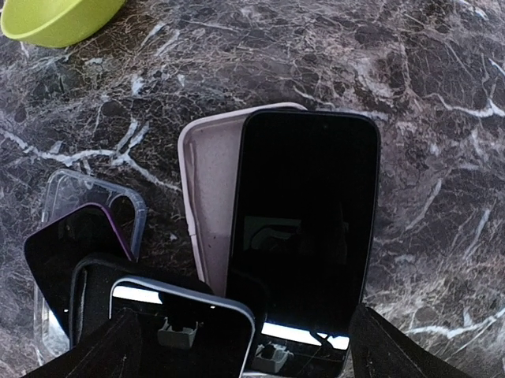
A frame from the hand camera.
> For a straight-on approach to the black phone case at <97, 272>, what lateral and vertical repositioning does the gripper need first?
Left: 7.2 cm, up: 0.3 cm.
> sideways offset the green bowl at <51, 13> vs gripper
Left: 16.2 cm.
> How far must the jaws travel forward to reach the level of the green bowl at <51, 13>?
Roughly 13.7 cm.
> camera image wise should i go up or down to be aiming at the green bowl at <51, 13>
Up.
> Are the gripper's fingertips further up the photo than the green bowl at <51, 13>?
No.
